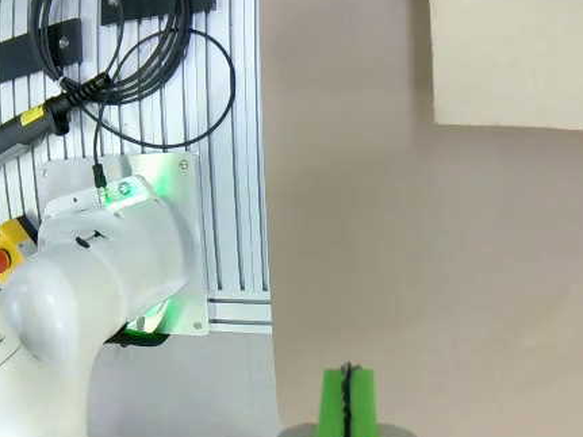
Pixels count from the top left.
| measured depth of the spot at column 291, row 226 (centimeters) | 42.7 |
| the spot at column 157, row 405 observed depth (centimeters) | 143.5 |
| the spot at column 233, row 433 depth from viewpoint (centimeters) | 141.4 |
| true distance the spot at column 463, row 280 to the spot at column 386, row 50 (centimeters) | 21.3 |
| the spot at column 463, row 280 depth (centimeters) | 41.4 |
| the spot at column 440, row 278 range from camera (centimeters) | 41.7 |
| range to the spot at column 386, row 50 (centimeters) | 38.3 |
